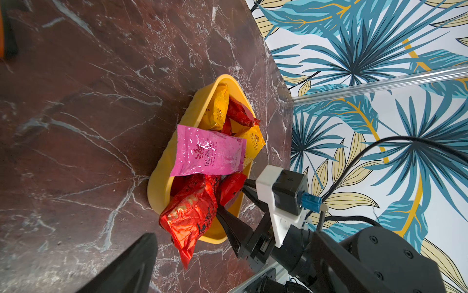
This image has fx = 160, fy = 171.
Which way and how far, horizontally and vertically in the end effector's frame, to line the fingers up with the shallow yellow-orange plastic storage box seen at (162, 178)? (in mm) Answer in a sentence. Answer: The gripper should go 85 millimetres left and 32 millimetres down.
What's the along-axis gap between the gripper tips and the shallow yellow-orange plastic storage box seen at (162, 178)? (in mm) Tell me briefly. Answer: Approximately 95 millimetres.
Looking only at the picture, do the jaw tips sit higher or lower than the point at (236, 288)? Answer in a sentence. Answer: In the picture, the jaw tips appear higher than the point at (236, 288).
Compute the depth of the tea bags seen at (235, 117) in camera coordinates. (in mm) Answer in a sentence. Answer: It's about 306 millimetres away.
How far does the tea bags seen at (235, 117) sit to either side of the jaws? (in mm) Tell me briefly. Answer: Just about 4 millimetres right.
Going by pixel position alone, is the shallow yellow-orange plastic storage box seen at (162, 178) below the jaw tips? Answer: No.
